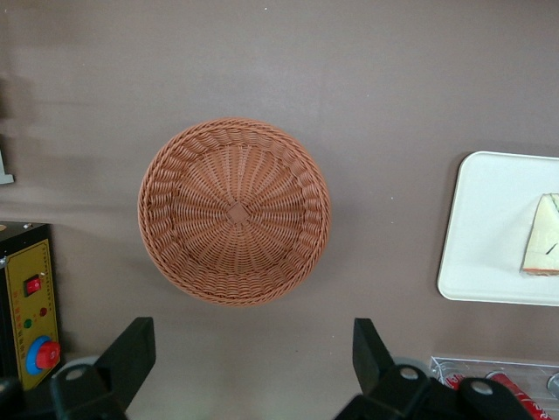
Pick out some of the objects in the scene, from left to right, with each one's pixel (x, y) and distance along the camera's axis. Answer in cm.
yellow black control box: [30, 347], 51.6 cm
brown wicker basket: [236, 212], 56.0 cm
white rectangular tray: [498, 195], 57.2 cm

